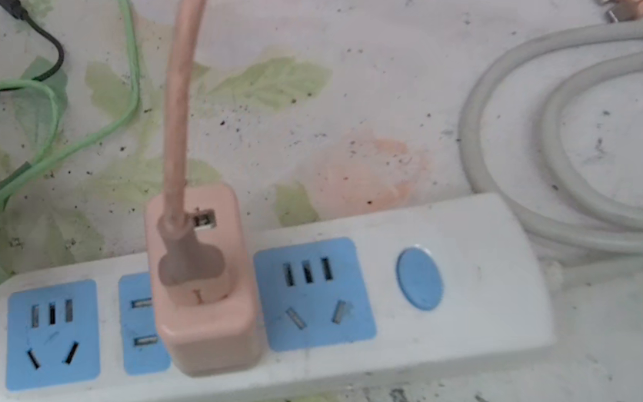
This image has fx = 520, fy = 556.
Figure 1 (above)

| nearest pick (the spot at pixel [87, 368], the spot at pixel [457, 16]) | The spot at pixel [87, 368]. |
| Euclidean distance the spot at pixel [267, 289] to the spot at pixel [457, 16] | 6 inches. |
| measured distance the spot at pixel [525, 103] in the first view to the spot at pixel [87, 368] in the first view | 8 inches. |
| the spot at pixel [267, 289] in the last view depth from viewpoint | 7 inches. |
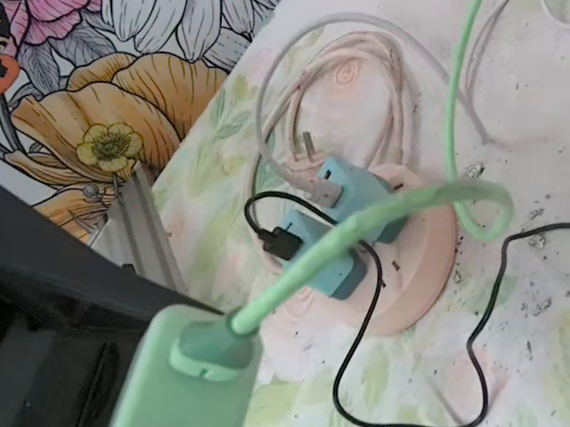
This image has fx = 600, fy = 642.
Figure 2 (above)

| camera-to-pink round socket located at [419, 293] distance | 14 inches. |
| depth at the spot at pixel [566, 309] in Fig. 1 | 8 inches. |
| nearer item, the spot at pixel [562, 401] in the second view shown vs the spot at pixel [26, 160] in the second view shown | The spot at pixel [562, 401] in the second view shown. |
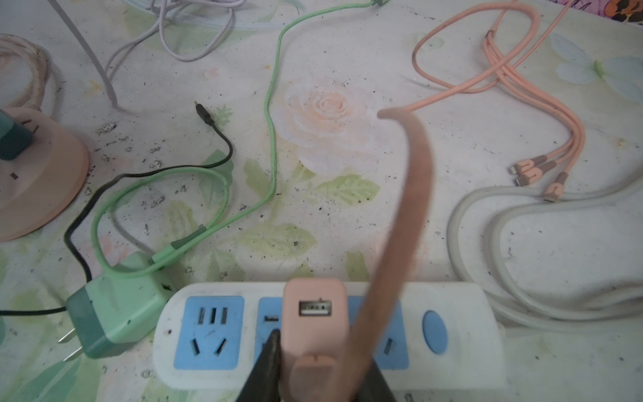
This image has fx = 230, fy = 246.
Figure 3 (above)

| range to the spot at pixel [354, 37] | 11 inches. |
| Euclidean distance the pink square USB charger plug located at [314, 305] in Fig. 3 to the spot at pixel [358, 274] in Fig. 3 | 3 inches. |
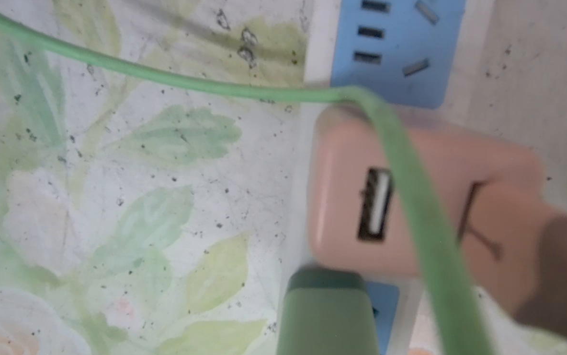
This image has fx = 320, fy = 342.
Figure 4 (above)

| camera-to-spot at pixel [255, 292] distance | 6 inches. |
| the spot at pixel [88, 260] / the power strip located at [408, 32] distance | 6 inches. |
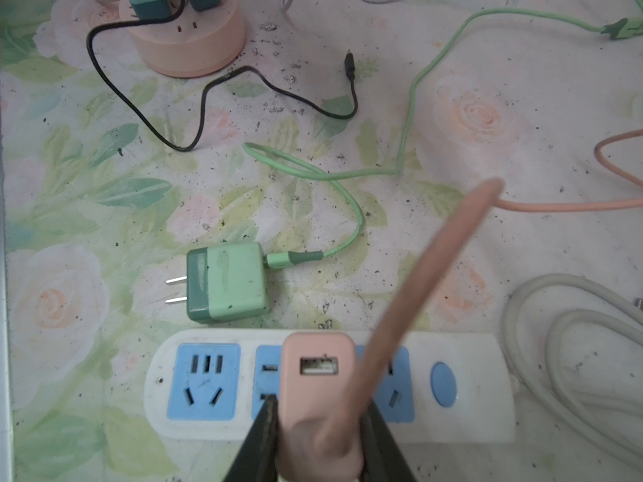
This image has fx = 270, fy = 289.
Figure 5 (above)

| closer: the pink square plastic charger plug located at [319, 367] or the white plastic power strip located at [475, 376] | The pink square plastic charger plug. |
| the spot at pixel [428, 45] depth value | 11 inches. |
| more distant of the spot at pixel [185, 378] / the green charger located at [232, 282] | The green charger located at [232, 282]. |
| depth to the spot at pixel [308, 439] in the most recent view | 3 inches. |
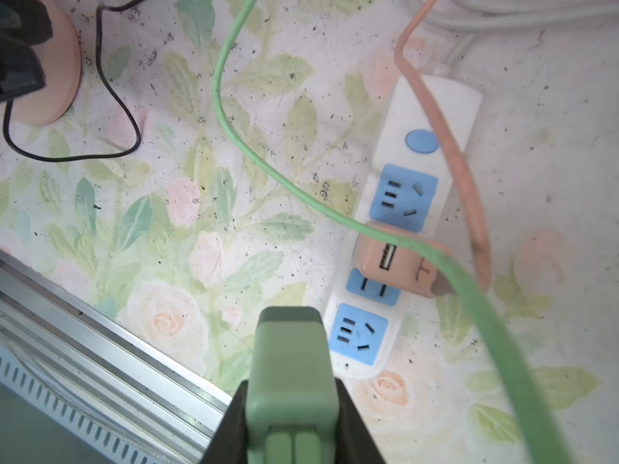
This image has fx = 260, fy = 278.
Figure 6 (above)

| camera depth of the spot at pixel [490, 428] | 8 inches. |
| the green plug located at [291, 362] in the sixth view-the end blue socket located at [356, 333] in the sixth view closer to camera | The green plug. |
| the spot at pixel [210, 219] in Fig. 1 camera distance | 5 inches. |
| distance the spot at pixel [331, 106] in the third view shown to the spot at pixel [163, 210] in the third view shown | 7 inches. |
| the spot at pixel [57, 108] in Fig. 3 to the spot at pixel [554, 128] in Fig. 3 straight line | 19 inches. |
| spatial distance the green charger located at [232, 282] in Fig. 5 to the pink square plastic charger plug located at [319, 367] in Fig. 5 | 4 inches. |
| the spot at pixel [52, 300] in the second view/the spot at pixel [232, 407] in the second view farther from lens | The spot at pixel [52, 300] in the second view. |
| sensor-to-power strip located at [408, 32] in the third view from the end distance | 3 inches. |
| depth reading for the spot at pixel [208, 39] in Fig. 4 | 5 inches. |
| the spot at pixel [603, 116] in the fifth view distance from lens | 10 inches. |
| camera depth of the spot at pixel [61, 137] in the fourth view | 6 inches. |
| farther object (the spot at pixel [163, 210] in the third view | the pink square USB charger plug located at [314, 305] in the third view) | The spot at pixel [163, 210] in the third view. |
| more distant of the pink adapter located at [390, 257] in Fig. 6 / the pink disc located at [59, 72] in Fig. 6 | The pink disc. |
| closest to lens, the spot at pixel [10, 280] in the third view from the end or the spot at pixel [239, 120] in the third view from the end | The spot at pixel [239, 120] in the third view from the end. |
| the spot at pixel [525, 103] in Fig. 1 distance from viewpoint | 10 inches. |
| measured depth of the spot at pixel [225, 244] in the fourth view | 6 inches. |
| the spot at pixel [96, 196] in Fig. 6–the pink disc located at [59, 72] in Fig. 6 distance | 4 inches. |
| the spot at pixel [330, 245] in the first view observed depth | 7 inches. |
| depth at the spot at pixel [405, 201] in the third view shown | 7 inches. |
